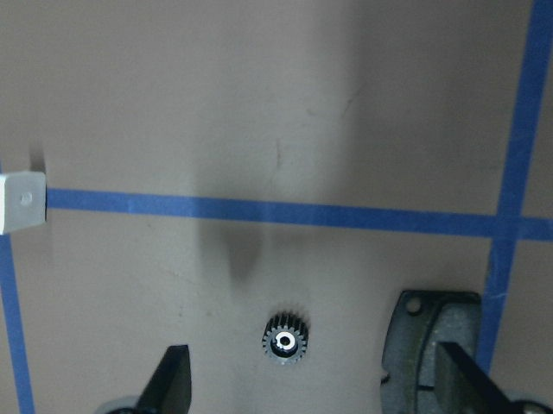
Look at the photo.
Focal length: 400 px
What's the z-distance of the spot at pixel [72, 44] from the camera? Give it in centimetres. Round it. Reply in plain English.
Estimated at 18 centimetres.
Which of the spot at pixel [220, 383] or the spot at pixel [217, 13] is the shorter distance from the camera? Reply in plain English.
The spot at pixel [217, 13] is nearer.
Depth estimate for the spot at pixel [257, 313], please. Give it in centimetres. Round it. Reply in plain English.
The spot at pixel [257, 313] sits about 20 centimetres away.
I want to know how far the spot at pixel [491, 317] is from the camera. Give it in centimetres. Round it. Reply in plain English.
The spot at pixel [491, 317] sits about 18 centimetres away.
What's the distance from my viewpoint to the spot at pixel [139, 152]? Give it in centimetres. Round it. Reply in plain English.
I'd say 19 centimetres.
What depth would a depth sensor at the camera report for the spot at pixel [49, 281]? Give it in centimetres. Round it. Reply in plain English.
It's 21 centimetres away.
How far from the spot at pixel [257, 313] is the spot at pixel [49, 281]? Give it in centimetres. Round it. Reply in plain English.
Just about 11 centimetres.
